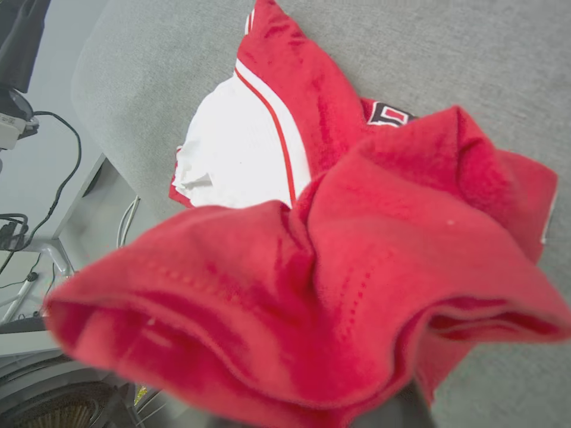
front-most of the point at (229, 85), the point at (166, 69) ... point at (229, 85)
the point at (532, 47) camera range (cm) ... 15.0
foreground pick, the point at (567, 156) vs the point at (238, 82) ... point at (567, 156)
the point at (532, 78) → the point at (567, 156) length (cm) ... 5.0
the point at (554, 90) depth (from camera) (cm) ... 14.1
